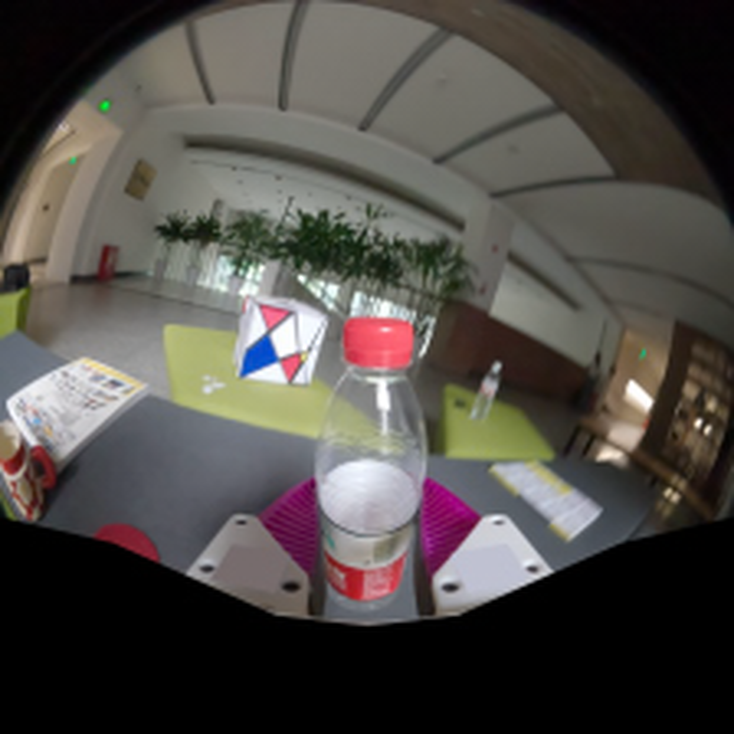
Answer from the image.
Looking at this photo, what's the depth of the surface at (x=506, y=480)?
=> approx. 2.0 feet
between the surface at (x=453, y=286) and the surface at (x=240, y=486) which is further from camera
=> the surface at (x=453, y=286)
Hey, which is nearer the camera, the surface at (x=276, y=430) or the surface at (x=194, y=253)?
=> the surface at (x=276, y=430)
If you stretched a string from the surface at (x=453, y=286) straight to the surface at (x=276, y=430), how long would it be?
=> approx. 12.9 feet
